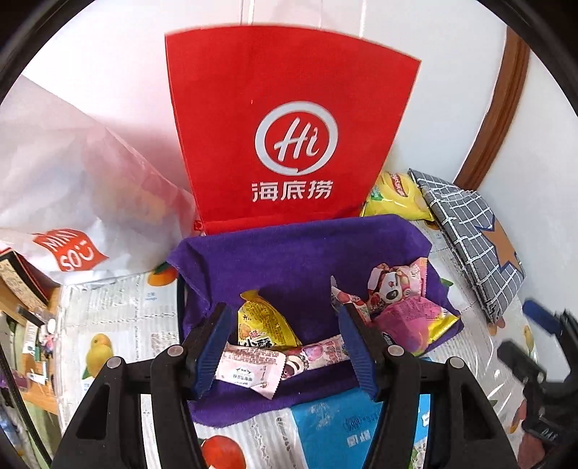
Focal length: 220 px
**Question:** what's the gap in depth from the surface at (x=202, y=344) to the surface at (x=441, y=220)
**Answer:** 257 millimetres

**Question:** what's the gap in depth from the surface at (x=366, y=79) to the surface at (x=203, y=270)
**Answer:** 120 millimetres

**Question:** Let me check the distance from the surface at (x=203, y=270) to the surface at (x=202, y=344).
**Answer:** 201 millimetres

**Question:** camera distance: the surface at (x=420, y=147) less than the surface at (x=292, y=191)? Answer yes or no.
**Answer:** no

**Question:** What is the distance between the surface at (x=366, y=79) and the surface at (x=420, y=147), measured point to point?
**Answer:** 337 millimetres

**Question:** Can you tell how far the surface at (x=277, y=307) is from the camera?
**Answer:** 257 millimetres

